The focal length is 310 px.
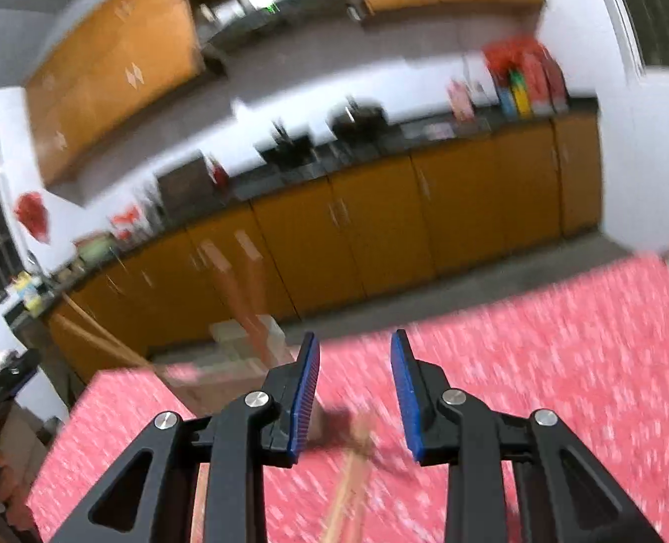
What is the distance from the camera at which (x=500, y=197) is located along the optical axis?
1296 mm

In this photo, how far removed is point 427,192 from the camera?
1306mm

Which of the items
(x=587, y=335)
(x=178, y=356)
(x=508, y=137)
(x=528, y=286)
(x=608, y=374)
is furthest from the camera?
(x=178, y=356)

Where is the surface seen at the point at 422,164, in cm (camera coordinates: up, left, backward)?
(46.8, -38.3, -125.0)

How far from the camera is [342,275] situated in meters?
1.503

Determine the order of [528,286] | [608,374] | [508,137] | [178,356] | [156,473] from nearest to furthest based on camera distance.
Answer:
[156,473] → [608,374] → [508,137] → [528,286] → [178,356]

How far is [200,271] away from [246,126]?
0.925 metres

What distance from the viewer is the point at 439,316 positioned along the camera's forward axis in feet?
4.406

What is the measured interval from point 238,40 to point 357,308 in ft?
5.321

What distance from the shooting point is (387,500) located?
0.728ft

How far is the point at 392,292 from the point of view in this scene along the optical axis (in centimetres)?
155.4

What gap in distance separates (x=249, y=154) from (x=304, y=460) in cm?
181.6

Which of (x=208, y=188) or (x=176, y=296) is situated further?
(x=208, y=188)

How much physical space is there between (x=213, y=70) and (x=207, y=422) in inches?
72.50

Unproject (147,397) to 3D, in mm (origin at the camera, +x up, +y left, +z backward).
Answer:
(-231, 346, -452)

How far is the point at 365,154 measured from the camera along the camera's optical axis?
126.0cm

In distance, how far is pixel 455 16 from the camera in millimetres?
1281

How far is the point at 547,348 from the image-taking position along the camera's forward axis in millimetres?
304

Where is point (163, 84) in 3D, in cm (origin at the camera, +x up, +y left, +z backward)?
(98.9, 94.9, -124.0)

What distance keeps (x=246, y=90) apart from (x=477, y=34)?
4.975 feet

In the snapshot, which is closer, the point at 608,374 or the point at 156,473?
the point at 156,473

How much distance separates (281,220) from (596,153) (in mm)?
1750

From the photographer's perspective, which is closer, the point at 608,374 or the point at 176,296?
the point at 608,374
